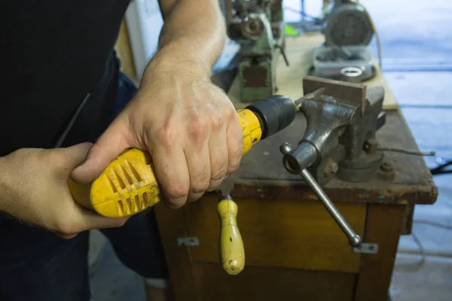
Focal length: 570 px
How far should the jaws open to grab the metal rod at (331, 209)? Answer in a sentence. -> To fit around the metal rod at (331, 209), the fingers should spread 1.3 centimeters.
